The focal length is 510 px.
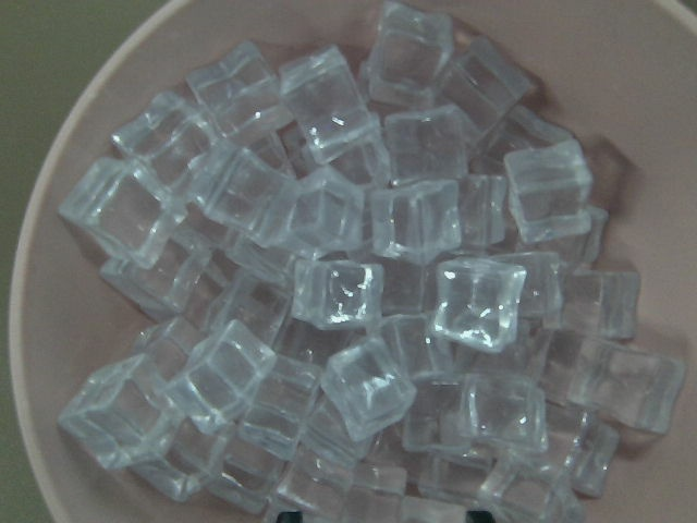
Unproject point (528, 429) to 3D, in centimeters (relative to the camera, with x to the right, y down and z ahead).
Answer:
(5.8, 5.3, 16.4)

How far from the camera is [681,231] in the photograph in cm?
15.9

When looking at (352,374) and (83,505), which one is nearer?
(83,505)

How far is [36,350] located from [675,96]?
0.18 metres

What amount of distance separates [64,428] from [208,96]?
0.10 meters

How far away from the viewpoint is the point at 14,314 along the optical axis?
12.7 cm

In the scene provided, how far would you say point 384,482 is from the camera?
16.9 cm

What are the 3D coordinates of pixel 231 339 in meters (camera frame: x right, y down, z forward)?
(-0.037, 0.024, 0.161)

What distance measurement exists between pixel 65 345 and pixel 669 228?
0.610 feet

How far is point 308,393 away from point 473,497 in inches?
2.58

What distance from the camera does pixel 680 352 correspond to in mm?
163

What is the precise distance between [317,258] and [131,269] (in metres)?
0.06

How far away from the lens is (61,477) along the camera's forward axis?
0.13 m

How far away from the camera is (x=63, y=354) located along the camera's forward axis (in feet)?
0.46

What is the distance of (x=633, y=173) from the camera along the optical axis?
16.4 centimetres

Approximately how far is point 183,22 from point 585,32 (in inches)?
4.39

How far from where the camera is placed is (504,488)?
0.546 ft

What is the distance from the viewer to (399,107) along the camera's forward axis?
0.17 m

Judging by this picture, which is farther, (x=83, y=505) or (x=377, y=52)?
(x=377, y=52)

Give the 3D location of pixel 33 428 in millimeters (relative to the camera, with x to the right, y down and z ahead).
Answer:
(-77, 40, 124)
